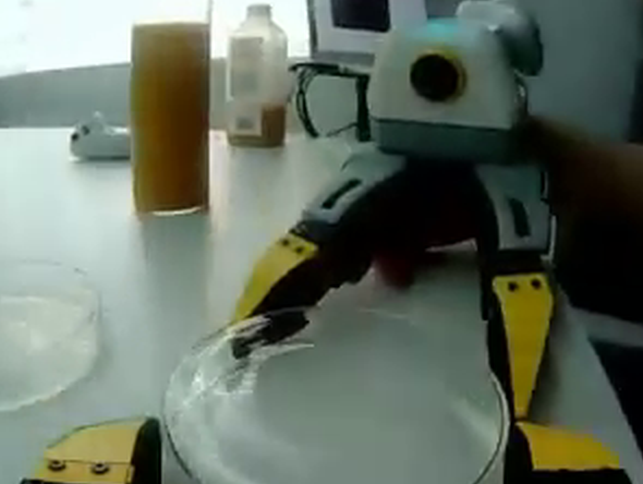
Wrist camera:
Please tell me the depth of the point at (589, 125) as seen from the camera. about 1033 millimeters
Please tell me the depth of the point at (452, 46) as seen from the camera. about 179 millimeters
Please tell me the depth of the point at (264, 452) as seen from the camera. about 132 millimeters
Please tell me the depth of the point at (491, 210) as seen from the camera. about 189 millimeters
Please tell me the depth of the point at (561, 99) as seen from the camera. about 1034 millimeters
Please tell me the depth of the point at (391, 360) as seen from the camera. about 185 millimeters
